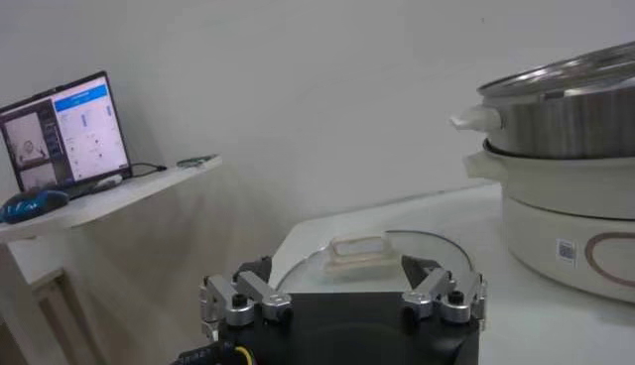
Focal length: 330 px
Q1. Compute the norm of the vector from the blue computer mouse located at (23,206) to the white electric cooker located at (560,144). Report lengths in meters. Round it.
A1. ~0.68 m

